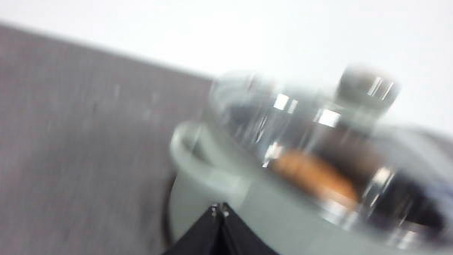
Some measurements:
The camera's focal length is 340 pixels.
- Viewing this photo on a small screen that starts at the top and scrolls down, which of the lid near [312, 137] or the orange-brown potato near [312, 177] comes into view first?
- The lid.
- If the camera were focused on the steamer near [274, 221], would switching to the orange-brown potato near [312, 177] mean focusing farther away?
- Yes.
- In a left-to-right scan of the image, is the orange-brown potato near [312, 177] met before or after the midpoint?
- After.
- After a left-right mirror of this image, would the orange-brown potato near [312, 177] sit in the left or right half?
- Left.
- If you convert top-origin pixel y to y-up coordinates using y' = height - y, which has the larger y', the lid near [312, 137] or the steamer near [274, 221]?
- The lid.
